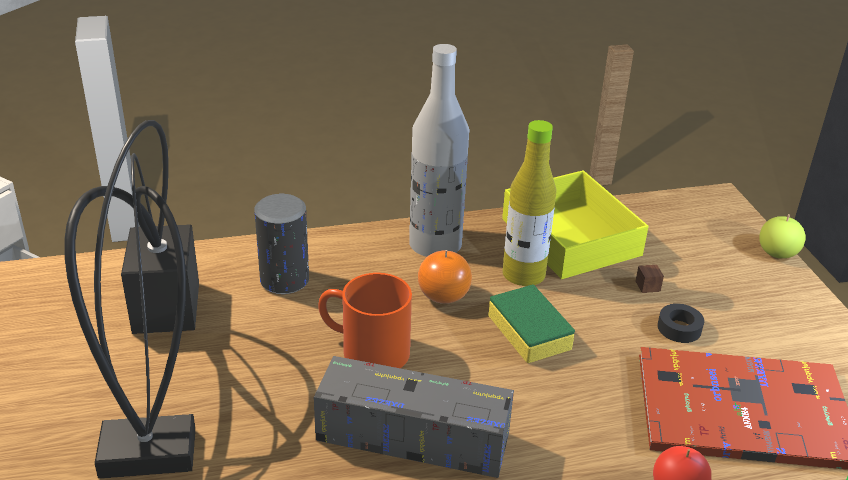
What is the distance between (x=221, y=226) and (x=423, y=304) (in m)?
1.879

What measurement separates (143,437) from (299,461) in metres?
0.168

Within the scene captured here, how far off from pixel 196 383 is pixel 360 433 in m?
0.225

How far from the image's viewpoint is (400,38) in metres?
4.278

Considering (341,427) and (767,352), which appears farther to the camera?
(767,352)

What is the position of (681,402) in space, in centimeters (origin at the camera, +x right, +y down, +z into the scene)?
(30.1, 19.0, 115.0)

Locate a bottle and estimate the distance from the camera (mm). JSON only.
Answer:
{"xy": [531, 211], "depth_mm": 1274}

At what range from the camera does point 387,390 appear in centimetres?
107.3

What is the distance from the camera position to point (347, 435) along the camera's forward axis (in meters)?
1.084

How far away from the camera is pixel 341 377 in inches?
42.81

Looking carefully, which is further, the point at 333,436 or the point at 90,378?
the point at 90,378

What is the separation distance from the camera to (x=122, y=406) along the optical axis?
1031 mm

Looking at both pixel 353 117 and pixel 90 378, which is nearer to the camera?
pixel 90 378

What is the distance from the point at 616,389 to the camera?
1.184 m

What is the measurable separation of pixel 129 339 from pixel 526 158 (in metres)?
0.548

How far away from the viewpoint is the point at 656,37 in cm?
437.4

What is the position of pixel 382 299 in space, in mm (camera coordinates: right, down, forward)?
(-52, 74, 1225)

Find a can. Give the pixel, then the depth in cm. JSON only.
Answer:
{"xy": [282, 243], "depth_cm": 126.0}

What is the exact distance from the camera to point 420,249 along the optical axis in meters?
1.391
